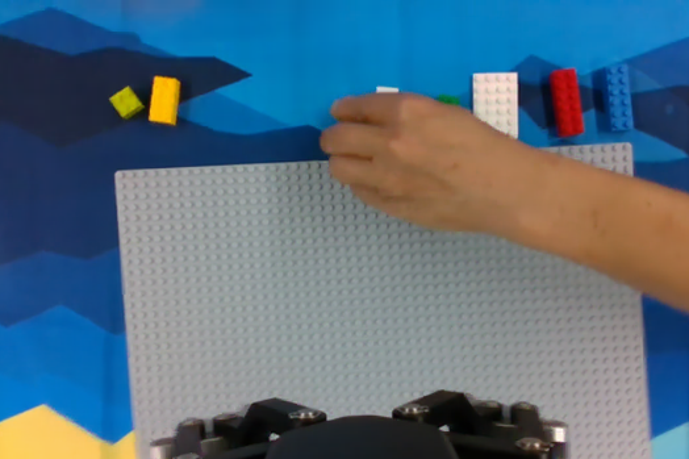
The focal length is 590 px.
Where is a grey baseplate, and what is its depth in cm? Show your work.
Location: (329, 308)
Opposite edges: (127, 311), (641, 320)
Span in pixels = √((641 - 127)² + (320 - 311)²) = 514 px
Real span ≈ 38.4 cm
Distance from the camera = focal length · real span / span in pixels = 590 · 38.4 / 514 = 44.1 cm
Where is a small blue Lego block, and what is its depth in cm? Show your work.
Location: (618, 97)
Opposite edges: (615, 66), (621, 130)
Span in pixels = √((621 - 615)² + (130 - 66)²) = 64 px
Real span ≈ 4.8 cm
Distance from the camera = focal length · real span / span in pixels = 590 · 4.8 / 64 = 44.2 cm
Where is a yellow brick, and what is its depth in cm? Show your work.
Location: (166, 84)
Opposite edges: (162, 122), (167, 78)
Span in pixels = √((167 - 162)² + (122 - 78)²) = 44 px
Real span ≈ 3.2 cm
Distance from the camera = focal length · real span / span in pixels = 590 · 3.2 / 44 = 42.9 cm
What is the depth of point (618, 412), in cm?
44.6
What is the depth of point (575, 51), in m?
0.447
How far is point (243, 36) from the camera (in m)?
0.441
